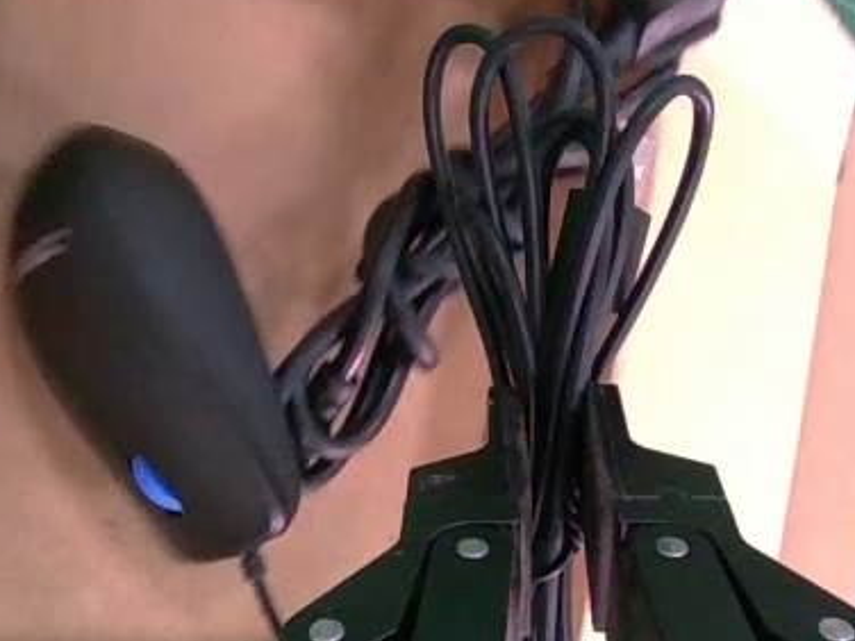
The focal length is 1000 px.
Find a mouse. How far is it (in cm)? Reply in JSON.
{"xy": [133, 307], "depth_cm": 23.3}
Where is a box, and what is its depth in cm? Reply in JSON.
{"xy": [212, 1], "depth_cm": 27.1}
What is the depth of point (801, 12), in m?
0.42
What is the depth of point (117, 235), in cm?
22.9
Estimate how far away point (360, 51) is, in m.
0.30
